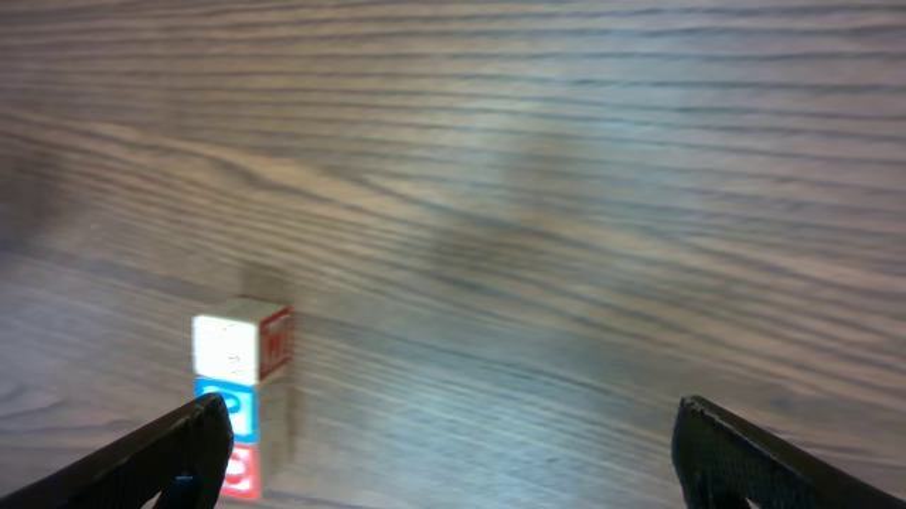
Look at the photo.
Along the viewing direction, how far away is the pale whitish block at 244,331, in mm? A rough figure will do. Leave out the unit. 203
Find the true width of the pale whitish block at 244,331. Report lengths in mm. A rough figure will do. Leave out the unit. 43
